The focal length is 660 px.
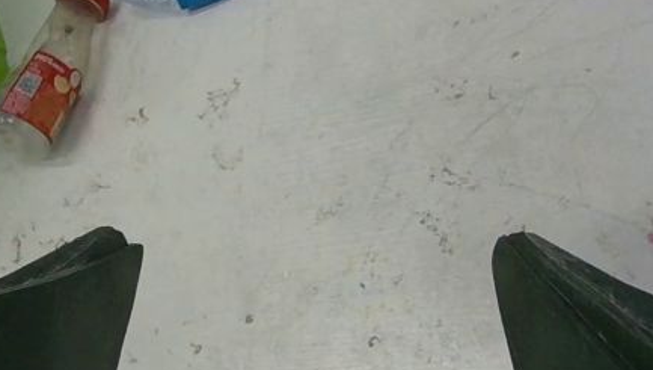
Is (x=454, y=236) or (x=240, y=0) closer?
(x=454, y=236)

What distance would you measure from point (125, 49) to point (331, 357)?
0.305 metres

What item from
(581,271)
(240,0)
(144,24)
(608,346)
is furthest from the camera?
(144,24)

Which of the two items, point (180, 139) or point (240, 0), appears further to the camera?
point (240, 0)

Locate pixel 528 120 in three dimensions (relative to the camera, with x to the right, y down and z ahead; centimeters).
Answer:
(11.3, -3.7, 36.5)

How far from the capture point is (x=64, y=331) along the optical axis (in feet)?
0.363

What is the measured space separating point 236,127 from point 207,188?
0.046m

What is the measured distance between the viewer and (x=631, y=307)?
9.6 centimetres

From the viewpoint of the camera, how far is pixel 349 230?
38.3 cm

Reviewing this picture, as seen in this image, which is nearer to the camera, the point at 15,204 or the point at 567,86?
the point at 567,86

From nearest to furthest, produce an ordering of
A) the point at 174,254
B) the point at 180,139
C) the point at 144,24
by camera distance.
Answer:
the point at 174,254, the point at 180,139, the point at 144,24

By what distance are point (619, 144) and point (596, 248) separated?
0.058m

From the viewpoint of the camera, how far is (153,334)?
1.337 ft

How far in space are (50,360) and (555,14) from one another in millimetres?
355

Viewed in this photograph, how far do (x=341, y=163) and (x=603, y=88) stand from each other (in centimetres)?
15.5

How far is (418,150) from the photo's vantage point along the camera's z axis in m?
0.385

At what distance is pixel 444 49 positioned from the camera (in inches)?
15.92

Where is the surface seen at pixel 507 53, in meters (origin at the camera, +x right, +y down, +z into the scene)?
(0.108, -0.078, 0.386)

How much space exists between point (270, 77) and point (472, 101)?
143 millimetres

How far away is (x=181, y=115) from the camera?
0.468 metres

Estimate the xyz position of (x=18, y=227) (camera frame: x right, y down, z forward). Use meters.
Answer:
(-0.230, 0.031, 0.489)

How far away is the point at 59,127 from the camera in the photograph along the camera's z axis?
0.485 meters

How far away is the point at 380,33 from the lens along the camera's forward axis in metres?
0.428
